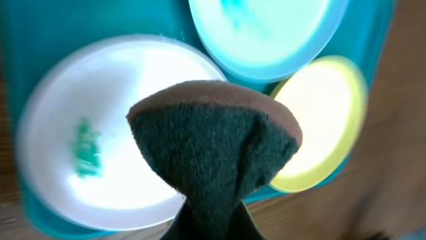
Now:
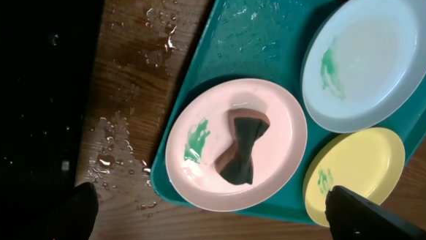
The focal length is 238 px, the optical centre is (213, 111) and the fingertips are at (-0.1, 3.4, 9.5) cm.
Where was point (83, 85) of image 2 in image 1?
out of view
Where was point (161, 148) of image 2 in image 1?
[24, 180]
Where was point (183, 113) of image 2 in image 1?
[38, 119]
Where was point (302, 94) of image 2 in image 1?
[206, 45]
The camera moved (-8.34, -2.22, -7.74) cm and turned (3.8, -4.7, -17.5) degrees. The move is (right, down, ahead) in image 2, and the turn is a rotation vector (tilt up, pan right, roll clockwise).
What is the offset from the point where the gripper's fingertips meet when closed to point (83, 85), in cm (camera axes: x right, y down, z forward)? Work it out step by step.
Match in image 1: out of view, so can't triangulate
Depth ≈ 24.0 cm
Right of the camera = (x - centre x) * depth / focal length = (83 - 213) * 24.0 / 238 = -13.1 cm
Down from the camera = (y - centre y) * depth / focal length = (85 - 111) * 24.0 / 238 = -2.6 cm
From the fingertips = (right, down, depth) - fingertips = (-13.1, -2.6, 24.0) - (-0.1, 3.4, 9.5) = (-13.0, -6.0, 14.5) cm
Between the fingers? no
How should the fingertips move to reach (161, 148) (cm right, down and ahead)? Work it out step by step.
Match in image 1: (24, 180)
Lens distortion: small
Without the rotation = (24, 180) rotated by (-3.8, 4.7, 17.5) degrees = (38, 138)
Disparity in x = 38 - 161 = -123 px
Pixels from centre = 38 - 213 = -175 px
Depth = (focal length * move right - pixels from centre * move ahead) / disparity = (238 * (-8.34) - (-175) * (-7.74)) / (-123) = (-1984.92 - 1354.5) / (-123) = -3339.42 / (-123) = 27.1 cm
Right of the camera = (x - centre x) * depth / focal length = (161 - 213) * 27.1 / 238 = -5.9 cm
Down from the camera = (y - centre y) * depth / focal length = (148 - 111) * 27.1 / 238 = 4.2 cm
From the fingertips = (right, down, depth) - fingertips = (-5.9, 4.2, 27.1) - (-0.1, 3.4, 9.5) = (-5.8, 0.8, 17.6) cm
Between the fingers? no
